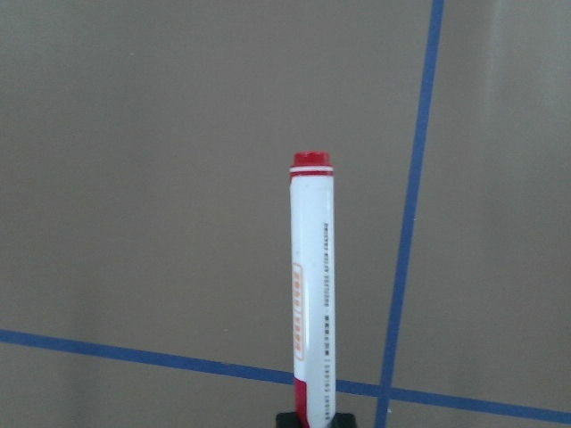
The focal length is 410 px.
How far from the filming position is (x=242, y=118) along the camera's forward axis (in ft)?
1.137

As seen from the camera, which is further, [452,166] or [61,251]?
[452,166]

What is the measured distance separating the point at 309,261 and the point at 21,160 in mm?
303

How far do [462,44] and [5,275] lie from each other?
0.429 meters

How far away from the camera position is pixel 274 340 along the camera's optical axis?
34.2 cm

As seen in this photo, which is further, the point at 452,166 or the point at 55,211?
the point at 452,166

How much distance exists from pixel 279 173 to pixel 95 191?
0.151 m

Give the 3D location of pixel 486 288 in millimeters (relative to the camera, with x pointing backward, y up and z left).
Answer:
(-354, -62, -172)

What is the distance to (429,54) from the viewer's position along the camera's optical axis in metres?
0.359

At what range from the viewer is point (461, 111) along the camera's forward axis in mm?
360

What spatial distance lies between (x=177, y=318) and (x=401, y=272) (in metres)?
0.190

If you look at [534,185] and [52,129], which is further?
[534,185]

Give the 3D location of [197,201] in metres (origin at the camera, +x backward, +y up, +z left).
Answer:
(-0.342, 0.012, 0.073)

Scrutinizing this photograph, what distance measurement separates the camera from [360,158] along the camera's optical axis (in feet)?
1.154

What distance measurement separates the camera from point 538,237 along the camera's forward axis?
0.359m

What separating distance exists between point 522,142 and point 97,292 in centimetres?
38.2

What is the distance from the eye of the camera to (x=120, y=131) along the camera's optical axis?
1.115 feet

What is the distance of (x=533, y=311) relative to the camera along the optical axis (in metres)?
0.356

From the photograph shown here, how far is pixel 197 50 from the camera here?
346 mm

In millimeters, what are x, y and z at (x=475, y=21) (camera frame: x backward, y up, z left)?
(-364, 171, -167)

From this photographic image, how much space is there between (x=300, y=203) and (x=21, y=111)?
1.006 ft
